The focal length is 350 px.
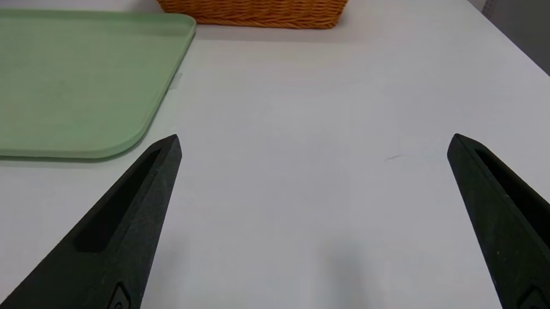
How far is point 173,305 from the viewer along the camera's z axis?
18.3 cm

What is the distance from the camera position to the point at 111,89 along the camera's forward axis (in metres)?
0.334

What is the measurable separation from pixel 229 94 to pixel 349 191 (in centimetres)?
15.5

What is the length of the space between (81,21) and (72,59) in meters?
0.108

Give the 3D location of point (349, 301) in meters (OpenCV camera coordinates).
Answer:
(0.040, 0.079, 0.185)

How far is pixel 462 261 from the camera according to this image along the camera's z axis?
0.202 meters

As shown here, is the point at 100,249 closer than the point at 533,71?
Yes

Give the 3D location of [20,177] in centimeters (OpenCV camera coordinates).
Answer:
(-18.0, 1.6, 25.1)

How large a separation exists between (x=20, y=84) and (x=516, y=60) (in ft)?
1.734

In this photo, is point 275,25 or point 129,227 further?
point 275,25

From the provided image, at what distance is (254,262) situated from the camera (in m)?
0.202

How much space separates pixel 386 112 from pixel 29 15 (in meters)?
0.460

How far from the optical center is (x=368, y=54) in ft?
1.323

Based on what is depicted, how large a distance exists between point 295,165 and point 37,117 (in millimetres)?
222

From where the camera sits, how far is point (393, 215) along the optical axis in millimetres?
228

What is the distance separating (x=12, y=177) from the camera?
0.251 meters

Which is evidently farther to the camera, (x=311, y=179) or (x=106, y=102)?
(x=106, y=102)

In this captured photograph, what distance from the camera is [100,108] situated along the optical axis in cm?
31.2

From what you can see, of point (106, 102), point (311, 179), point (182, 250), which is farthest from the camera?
point (106, 102)

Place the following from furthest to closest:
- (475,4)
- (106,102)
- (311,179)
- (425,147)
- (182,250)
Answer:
(475,4) → (106,102) → (425,147) → (311,179) → (182,250)

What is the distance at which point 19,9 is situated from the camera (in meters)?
0.454

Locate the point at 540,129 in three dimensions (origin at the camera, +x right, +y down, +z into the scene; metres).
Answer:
(0.233, -0.022, 0.300)

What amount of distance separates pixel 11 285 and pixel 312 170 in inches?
7.64
